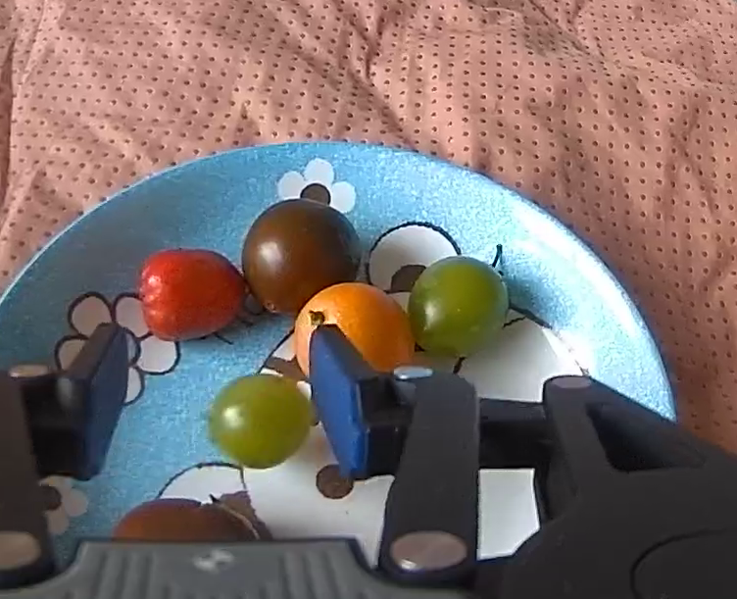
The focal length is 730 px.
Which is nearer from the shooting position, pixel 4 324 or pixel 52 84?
pixel 4 324

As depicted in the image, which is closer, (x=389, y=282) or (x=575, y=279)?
(x=575, y=279)

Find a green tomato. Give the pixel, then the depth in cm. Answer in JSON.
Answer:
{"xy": [260, 419], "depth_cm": 19.2}

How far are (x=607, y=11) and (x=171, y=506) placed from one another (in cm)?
31.1

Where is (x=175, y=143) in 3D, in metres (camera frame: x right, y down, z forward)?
(-0.072, -0.059, 0.264)

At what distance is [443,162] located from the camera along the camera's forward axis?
0.808ft

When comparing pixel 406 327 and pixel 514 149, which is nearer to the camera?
pixel 406 327

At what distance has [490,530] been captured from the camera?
194 mm

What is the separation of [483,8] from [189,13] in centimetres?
13.6

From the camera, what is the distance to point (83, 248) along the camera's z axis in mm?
219

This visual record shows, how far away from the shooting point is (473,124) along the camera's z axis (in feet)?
0.886

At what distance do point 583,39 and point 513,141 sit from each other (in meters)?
0.102

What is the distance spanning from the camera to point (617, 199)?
270 millimetres

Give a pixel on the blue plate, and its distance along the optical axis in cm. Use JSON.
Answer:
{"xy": [578, 247], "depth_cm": 22.7}

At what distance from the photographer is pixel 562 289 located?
232mm

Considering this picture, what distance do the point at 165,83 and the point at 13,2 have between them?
106 millimetres

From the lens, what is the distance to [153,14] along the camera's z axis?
29.8 centimetres

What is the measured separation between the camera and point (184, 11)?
0.297 meters

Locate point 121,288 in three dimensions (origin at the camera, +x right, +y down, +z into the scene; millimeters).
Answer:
(-80, -2, 228)
